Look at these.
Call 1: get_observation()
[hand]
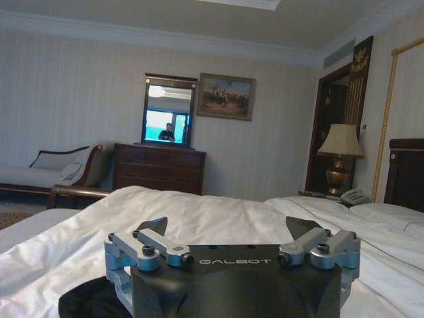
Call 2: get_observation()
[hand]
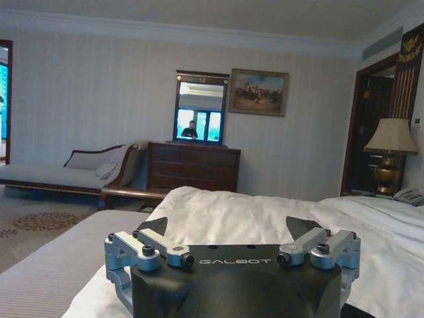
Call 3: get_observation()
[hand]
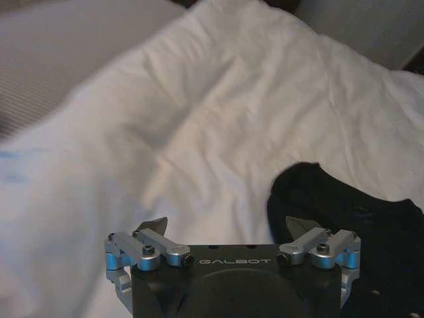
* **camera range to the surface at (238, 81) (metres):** 0.58
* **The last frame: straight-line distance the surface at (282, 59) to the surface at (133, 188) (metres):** 0.66
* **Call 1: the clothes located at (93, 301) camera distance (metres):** 0.52
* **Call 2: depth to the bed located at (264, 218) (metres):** 1.23
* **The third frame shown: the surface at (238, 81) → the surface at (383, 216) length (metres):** 0.38
